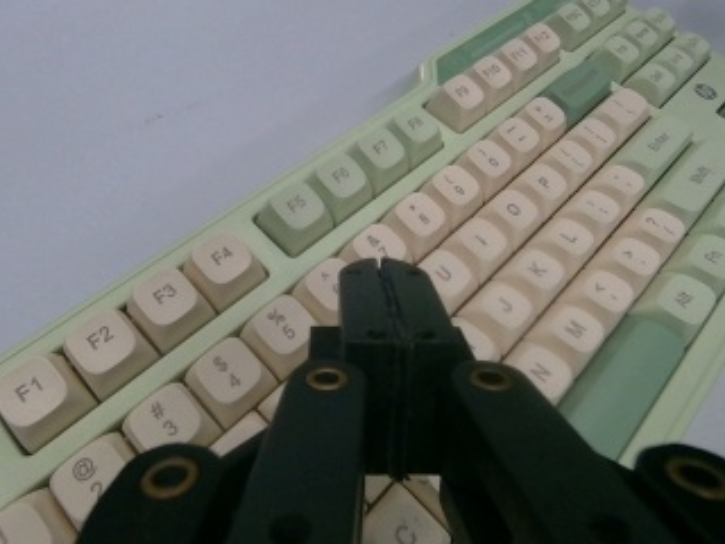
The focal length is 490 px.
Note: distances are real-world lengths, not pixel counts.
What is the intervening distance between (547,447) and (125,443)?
98 mm

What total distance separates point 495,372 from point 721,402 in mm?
145

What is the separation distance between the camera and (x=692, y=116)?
0.22 m

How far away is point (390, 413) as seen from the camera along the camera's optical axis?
3.01 inches

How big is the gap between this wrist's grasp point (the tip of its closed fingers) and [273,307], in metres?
0.03

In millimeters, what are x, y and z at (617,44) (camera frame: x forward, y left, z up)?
(225, -112, 101)

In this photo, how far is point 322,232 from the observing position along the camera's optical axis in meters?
0.15

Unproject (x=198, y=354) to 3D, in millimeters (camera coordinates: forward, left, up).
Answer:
(128, 44, -22)

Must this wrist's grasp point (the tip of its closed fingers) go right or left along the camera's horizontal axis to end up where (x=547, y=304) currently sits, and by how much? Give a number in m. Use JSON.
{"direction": "right", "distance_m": 0.055}

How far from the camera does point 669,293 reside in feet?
0.52

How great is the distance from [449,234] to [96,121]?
0.17 meters

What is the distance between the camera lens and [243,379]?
12.2 centimetres

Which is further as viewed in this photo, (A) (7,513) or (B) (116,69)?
(B) (116,69)

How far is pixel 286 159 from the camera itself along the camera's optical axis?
0.21m

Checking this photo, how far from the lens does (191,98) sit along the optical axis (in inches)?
9.07

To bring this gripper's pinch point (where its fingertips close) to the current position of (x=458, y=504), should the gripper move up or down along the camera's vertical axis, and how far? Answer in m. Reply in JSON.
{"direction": "down", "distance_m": 0.025}

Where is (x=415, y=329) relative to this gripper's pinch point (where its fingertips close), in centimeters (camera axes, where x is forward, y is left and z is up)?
(-3.6, -0.7, -0.1)

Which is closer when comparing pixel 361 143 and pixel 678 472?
pixel 678 472

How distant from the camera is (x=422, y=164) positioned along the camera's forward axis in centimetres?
17.7

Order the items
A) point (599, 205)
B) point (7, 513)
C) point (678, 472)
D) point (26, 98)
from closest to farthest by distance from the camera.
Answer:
point (678, 472) < point (7, 513) < point (599, 205) < point (26, 98)

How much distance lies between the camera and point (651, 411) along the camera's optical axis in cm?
14.1

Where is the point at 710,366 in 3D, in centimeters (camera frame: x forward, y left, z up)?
(15.4, -10.3, -2.8)

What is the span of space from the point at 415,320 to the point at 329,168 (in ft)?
0.30

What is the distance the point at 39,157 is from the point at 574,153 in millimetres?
217

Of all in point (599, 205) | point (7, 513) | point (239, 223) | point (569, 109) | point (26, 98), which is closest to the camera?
point (7, 513)

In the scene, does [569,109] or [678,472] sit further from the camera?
[569,109]

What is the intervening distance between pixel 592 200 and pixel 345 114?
0.381 feet
